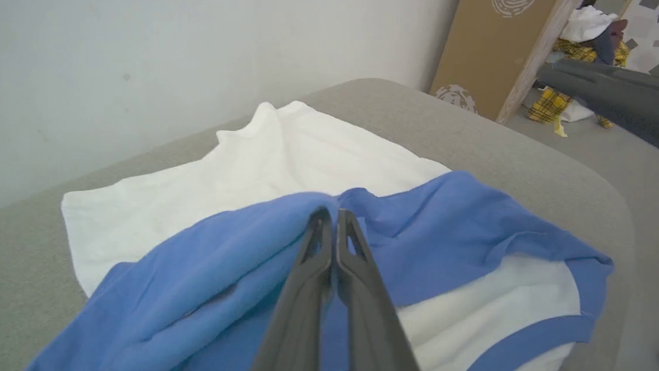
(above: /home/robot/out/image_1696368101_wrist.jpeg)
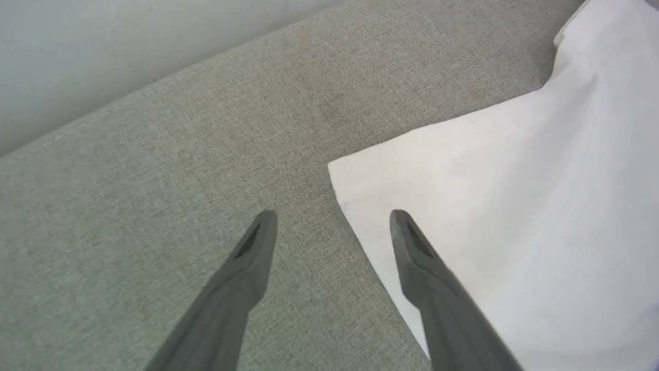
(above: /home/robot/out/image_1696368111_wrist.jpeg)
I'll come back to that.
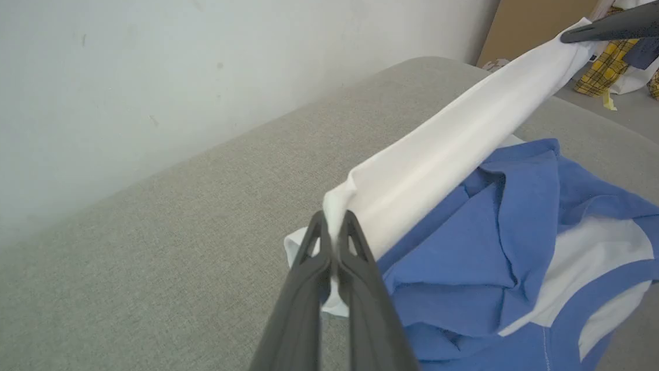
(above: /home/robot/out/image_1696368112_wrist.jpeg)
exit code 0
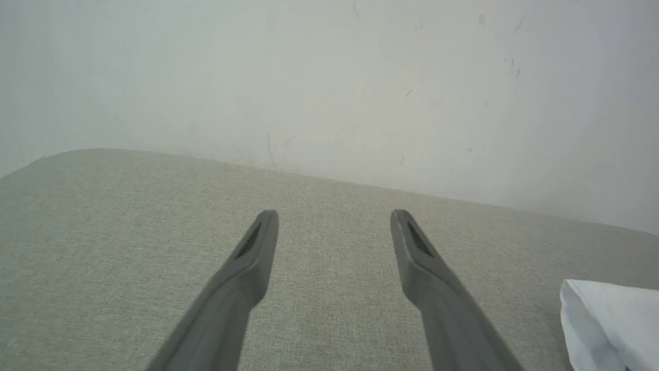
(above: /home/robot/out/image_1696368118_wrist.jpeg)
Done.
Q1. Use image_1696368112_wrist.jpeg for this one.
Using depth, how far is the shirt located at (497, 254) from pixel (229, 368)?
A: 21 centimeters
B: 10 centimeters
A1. A

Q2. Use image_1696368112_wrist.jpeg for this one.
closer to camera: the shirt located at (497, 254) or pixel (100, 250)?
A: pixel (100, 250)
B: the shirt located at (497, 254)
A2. B

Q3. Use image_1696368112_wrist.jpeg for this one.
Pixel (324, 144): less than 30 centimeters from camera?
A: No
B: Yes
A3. A

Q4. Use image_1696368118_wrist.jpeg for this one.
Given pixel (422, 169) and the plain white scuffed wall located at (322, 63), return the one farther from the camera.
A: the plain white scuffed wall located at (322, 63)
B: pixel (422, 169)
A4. B

